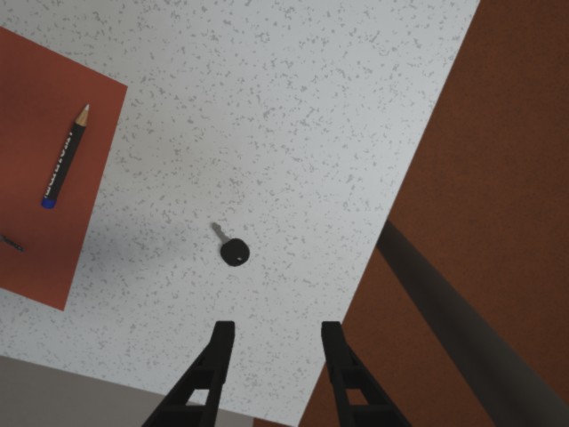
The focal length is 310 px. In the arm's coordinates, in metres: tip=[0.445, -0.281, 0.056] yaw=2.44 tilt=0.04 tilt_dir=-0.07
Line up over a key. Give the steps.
Key: at (232, 248)
Spot straight below the gripper: (283, 228)
Offset right in the picture ≈ -0.042 m
Offset up in the picture ≈ -0.017 m
Picture right, in the arm's axes = (cos(yaw), sin(yaw)) = (cos(2.44), sin(2.44)) = (-0.764, 0.645)
Picture up, in the arm's axes = (-sin(yaw), cos(yaw)) = (-0.645, -0.764)
Move = offset right × picture right + offset up × picture up = -0.042 × (-0.764, 0.645) + (-0.017) × (-0.645, -0.764) = (0.043, -0.014) m
Goal = tip + move = (0.445, -0.281) + (0.043, -0.014) = (0.488, -0.295) m
Distance to move = √(0.043² + (-0.014)²) = 0.045 m
Lined up to begin with (within 0.02 m)? 0.045 ≥ 0.02, so no
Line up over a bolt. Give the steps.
Bolt: at (12, 244)
Spot straight below the gripper: (283, 228)
Offset right in the picture ≈ -0.224 m
Offset up in the picture ≈ -0.017 m
Picture right, in the arm's axes = (cos(yaw), sin(yaw)) = (cos(2.44), sin(2.44)) = (-0.764, 0.645)
Picture up, in the arm's axes = (-sin(yaw), cos(yaw)) = (-0.645, -0.764)
Move = offset right × picture right + offset up × picture up = -0.224 × (-0.764, 0.645) + (-0.017) × (-0.645, -0.764) = (0.182, -0.131) m
Goal = tip + move = (0.445, -0.281) + (0.182, -0.131) = (0.627, -0.412) m
Distance to move = √(0.182² + (-0.131)²) = 0.224 m
Lined up to begin with (within 0.02 m)? 0.224 ≥ 0.02, so no
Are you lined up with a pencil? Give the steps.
Pencil: at (66, 160)
Spot straight below the gripper: (283, 228)
Offset right in the picture ≈ -0.162 m
Offset up in the picture ≈ 0.053 m
Picture right, in the arm's axes = (cos(yaw), sin(yaw)) = (cos(2.44), sin(2.44)) = (-0.764, 0.645)
Picture up, in the arm's axes = (-sin(yaw), cos(yaw)) = (-0.645, -0.764)
Move = offset right × picture right + offset up × picture up = -0.162 × (-0.764, 0.645) + 0.053 × (-0.645, -0.764) = (0.090, -0.145) m
Goal = tip + move = (0.445, -0.281) + (0.090, -0.145) = (0.535, -0.426) m
Distance to move = √(0.090² + (-0.145)²) = 0.171 m
Lined up (within 0.02 m)? 0.171 ≥ 0.02, so no
